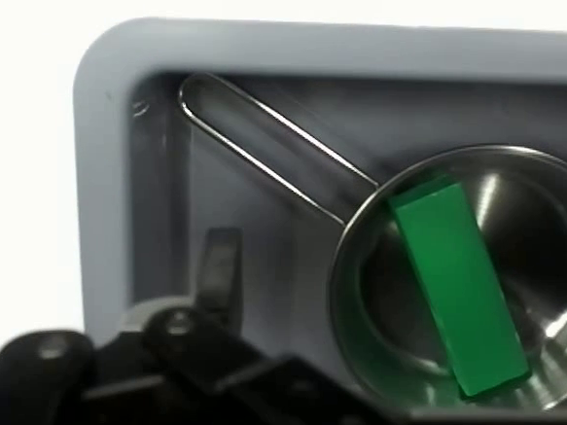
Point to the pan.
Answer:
(544,243)

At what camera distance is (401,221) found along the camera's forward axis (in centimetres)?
27.4

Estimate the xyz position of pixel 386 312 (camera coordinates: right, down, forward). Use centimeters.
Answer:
(4.3, 4.2, 30.2)

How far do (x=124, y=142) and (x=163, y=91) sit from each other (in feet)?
0.089

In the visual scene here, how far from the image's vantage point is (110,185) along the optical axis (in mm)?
216

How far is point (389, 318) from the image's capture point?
30.3 cm

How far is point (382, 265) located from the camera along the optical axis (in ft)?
0.970

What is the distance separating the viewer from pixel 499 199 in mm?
284

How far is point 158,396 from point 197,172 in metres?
0.177

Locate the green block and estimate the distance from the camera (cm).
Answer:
[462, 293], 28.5 cm

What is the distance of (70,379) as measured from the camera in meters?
0.103

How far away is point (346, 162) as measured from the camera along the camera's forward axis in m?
0.277

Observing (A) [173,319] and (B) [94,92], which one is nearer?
(A) [173,319]

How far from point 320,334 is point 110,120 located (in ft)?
0.479

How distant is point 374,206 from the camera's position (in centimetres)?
27.0

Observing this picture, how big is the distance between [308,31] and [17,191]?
0.101 m

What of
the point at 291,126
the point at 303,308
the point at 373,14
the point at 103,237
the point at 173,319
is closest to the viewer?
the point at 173,319

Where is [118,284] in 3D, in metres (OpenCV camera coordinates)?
(-0.052, 0.022, 0.227)

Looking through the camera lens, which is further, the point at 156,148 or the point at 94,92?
the point at 156,148
